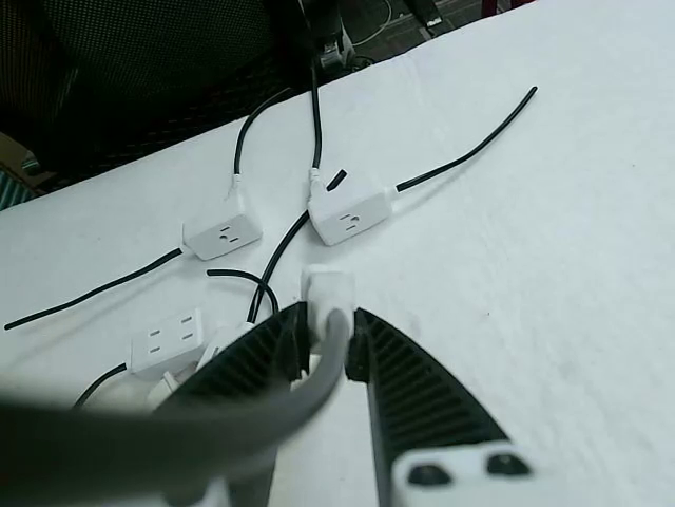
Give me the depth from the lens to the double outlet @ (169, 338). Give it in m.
Around 0.286 meters
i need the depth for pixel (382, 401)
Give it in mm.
Around 97 millimeters
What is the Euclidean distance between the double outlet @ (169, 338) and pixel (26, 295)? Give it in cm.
Around 18.2 centimeters
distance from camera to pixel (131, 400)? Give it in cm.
Around 29.6 centimeters
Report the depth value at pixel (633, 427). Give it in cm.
Around 20.7 centimeters
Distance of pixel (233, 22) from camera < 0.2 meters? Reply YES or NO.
NO
